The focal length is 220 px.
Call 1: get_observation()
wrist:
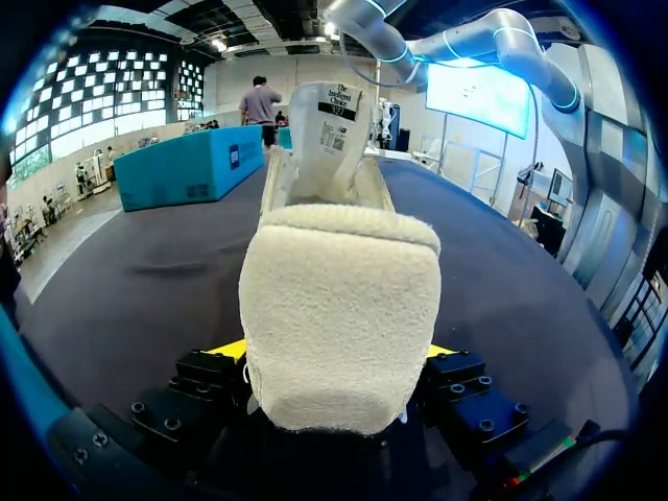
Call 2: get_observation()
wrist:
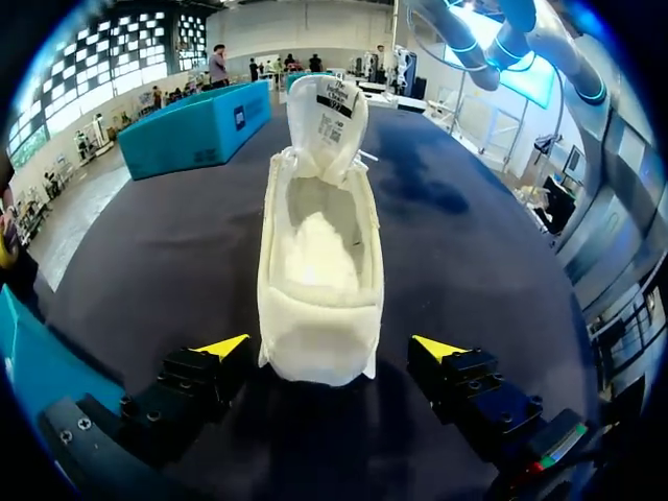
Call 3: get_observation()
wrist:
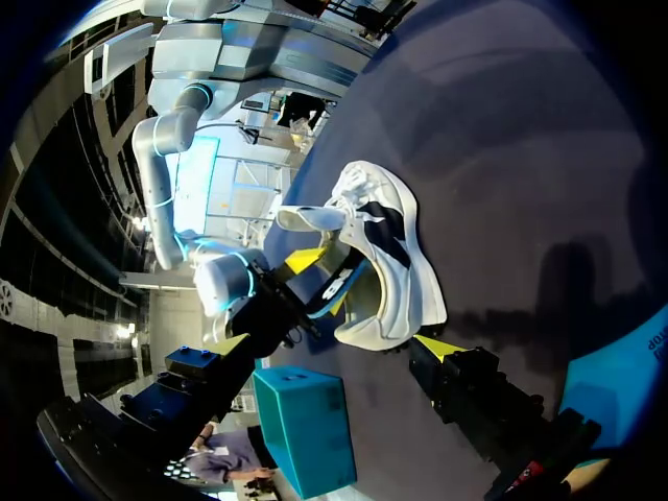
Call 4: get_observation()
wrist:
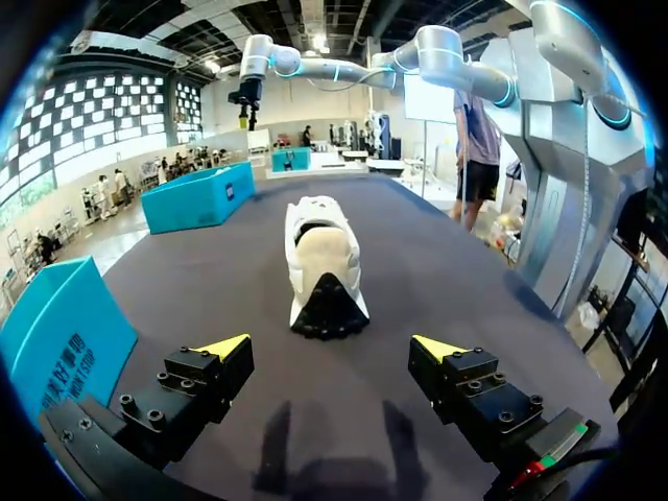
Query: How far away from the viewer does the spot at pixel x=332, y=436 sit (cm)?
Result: 14.0 cm
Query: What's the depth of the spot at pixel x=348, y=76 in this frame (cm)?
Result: 63.3 cm
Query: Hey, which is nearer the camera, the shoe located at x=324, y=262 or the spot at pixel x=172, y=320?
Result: The shoe located at x=324, y=262
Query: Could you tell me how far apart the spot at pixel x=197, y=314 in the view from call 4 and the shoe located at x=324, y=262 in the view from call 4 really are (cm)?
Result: 21.2 cm
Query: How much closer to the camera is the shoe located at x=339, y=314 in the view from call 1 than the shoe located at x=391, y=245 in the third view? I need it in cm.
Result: 19.0 cm
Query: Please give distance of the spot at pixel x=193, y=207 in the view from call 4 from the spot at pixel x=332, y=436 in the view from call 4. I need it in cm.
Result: 62.6 cm
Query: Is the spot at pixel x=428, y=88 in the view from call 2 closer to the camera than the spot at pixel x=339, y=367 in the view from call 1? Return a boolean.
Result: False
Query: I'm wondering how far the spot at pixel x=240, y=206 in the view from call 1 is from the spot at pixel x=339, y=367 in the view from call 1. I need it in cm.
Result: 36.1 cm
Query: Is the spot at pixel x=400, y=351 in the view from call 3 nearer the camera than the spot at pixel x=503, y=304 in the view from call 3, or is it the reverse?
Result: The spot at pixel x=503, y=304 in the view from call 3
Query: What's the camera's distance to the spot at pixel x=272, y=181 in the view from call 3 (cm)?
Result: 352.8 cm
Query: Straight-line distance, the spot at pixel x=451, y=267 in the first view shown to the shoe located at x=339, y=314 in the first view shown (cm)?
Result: 22.4 cm
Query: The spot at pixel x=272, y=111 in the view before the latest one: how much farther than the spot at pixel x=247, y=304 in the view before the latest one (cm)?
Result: 202.5 cm
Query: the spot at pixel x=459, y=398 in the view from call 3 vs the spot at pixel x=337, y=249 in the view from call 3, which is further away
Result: The spot at pixel x=337, y=249 in the view from call 3
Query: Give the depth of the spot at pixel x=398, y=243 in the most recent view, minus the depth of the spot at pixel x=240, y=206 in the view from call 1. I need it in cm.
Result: 7.6 cm
